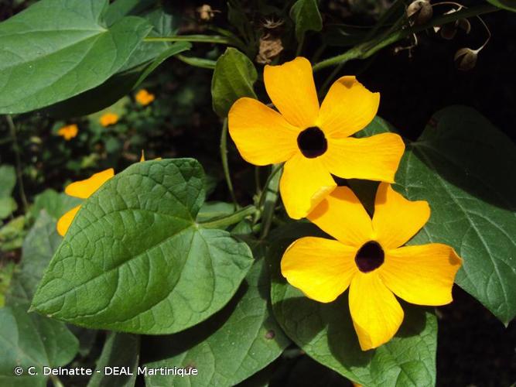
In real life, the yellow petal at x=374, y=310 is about 17 mm long.
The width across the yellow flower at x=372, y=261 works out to 38 mm.
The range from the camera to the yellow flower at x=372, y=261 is 226 mm.
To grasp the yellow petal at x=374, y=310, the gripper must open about 11 mm.
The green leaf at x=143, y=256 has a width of 39 mm.
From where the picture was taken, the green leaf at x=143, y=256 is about 229 mm away.
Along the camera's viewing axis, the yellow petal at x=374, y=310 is 221 mm out.
